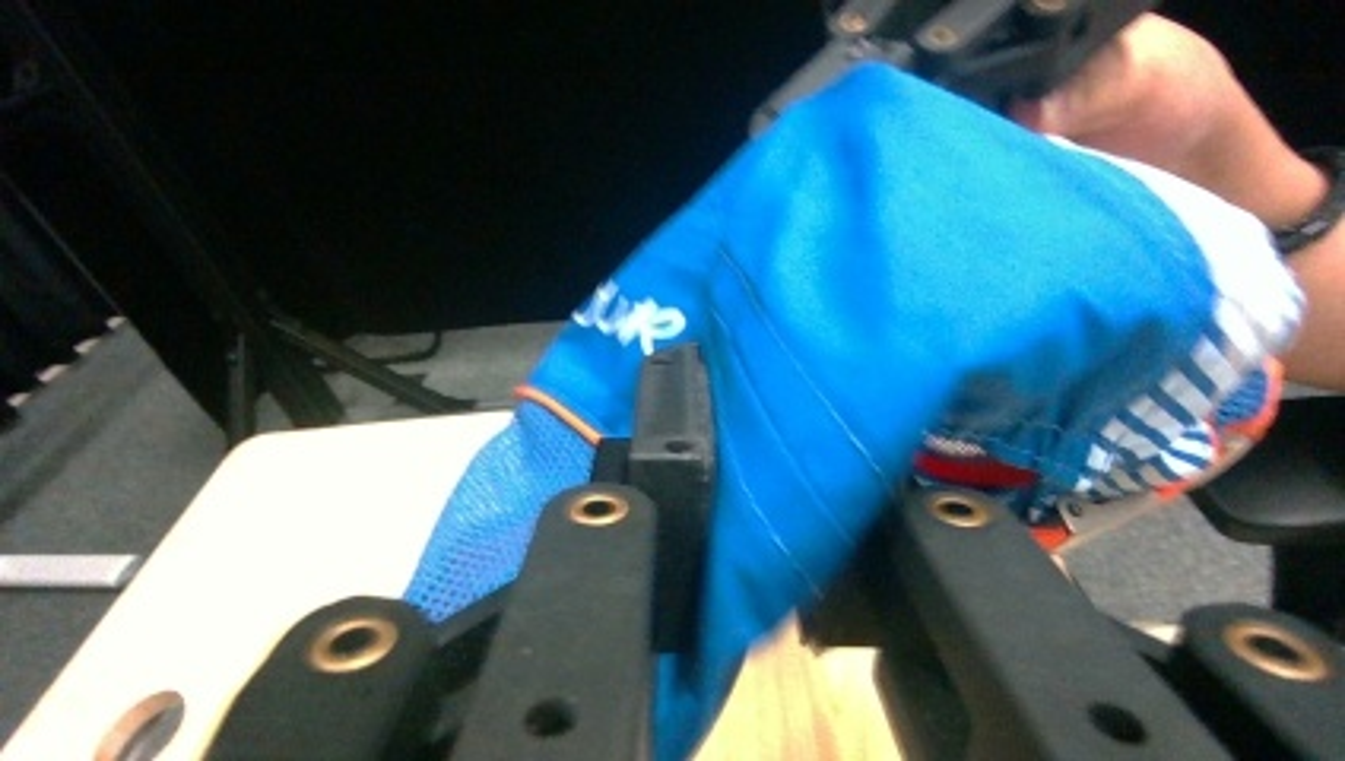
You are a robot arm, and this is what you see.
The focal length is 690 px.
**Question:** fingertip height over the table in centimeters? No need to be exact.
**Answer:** Around 26 cm.

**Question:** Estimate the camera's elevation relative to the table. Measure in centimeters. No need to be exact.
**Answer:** Around 33 cm.

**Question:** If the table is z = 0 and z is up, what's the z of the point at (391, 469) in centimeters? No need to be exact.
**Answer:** Around 0 cm.

